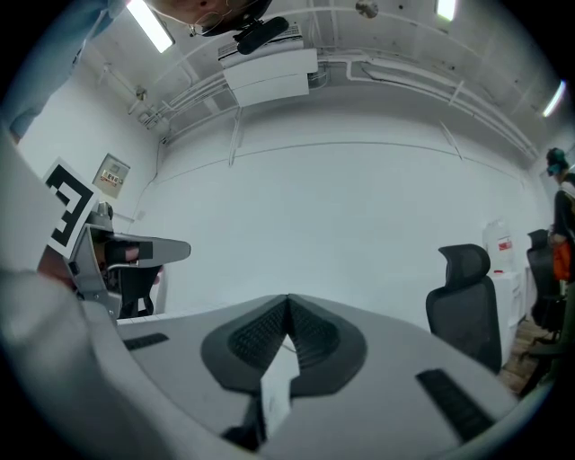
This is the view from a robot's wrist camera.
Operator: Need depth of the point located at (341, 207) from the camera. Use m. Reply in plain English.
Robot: I'd estimate 0.870 metres.
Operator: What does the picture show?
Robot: A fisheye view from a gripper with dark, ridged fingers in a white-walled room, with black mesh-backed chairs, ceiling lights and a person at the right edge.
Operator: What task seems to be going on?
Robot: It isn't clear; the gripper is pointed at a mostly blank white wall and no task is plain to see.
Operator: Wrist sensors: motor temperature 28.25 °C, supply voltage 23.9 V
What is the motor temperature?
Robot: 28.25 °C
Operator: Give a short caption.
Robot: Gripper's fisheye view of a white room
